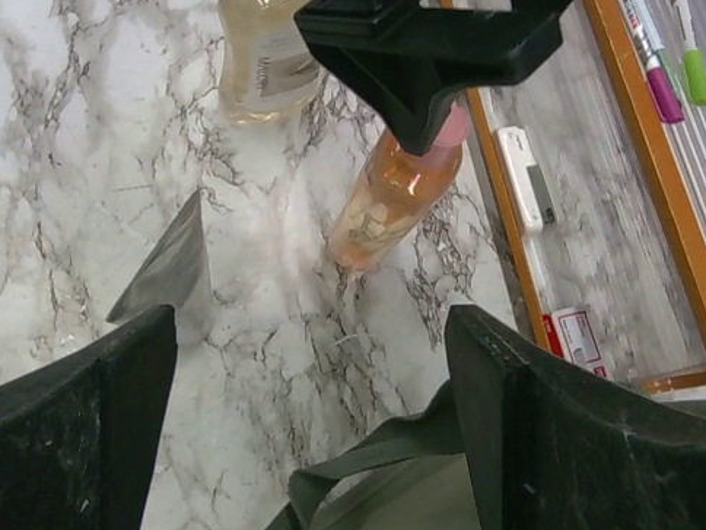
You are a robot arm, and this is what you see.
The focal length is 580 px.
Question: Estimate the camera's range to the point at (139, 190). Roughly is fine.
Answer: 47 centimeters

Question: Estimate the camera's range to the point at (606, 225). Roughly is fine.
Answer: 56 centimeters

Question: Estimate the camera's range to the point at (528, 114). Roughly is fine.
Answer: 57 centimeters

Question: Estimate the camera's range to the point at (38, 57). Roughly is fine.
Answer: 48 centimeters

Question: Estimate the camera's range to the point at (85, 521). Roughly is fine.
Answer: 9 centimeters

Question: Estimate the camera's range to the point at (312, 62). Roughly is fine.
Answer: 44 centimeters

